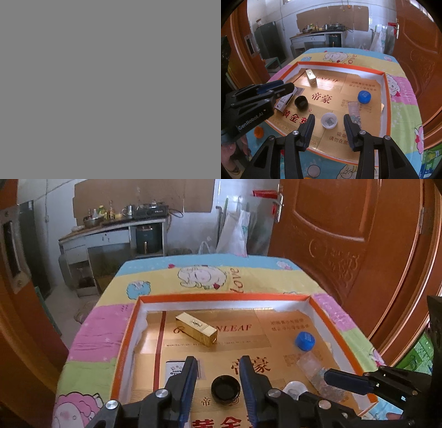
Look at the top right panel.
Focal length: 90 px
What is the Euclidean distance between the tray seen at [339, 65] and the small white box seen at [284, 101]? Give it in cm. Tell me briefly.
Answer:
Roughly 18.1 cm.
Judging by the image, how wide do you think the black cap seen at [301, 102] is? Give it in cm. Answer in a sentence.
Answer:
It measures about 2.9 cm.
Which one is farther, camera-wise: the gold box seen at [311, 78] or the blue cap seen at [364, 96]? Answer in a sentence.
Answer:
It would be the gold box.
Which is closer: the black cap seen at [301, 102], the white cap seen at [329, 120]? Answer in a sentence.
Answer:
The white cap is the nearer one.
